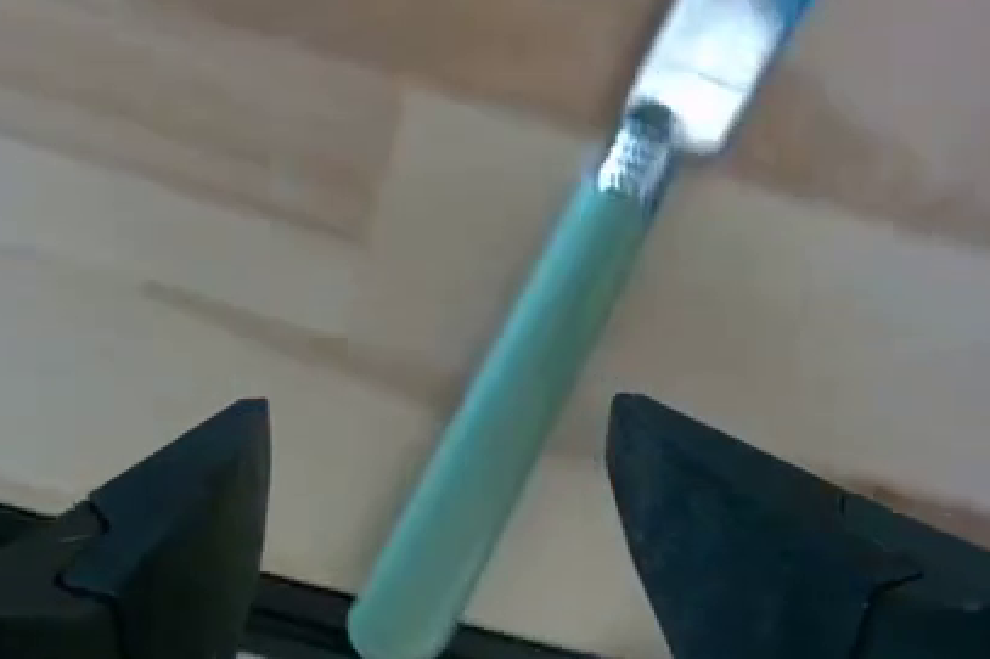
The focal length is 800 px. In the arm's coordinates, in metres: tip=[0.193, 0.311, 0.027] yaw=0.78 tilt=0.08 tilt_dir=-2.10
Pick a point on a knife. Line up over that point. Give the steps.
Knife: pixel (546, 368)
Going straight down, the gripper lands at: (458, 327)
Gap right in the picture ≈ 0.016 m
Gap up in the picture ≈ -0.006 m
Picture right, in the arm's axes = (cos(yaw), sin(yaw)) = (cos(0.78), sin(0.78)) = (0.711, 0.703)
Picture up, in the arm's axes = (-sin(yaw), cos(yaw)) = (-0.703, 0.711)
Move = gap right * picture right + gap up * picture up = 0.016 * (0.711, 0.703) + (-0.006) * (-0.703, 0.711) = (0.016, 0.007) m
New position = tip + move = (0.193, 0.311) + (0.016, 0.007) = (0.209, 0.318) m
Distance to move = sqrt(0.016^2 + 0.007^2) = 0.017 m
Already lined up (within 0.02 m)? 0.017 < 0.02, so yes
